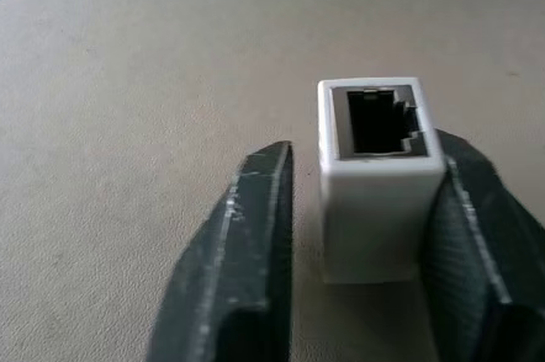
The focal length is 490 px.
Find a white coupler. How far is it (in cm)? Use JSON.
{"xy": [377, 174], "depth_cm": 7.7}
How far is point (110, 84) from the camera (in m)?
0.133
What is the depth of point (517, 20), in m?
0.152
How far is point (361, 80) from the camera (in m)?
0.096
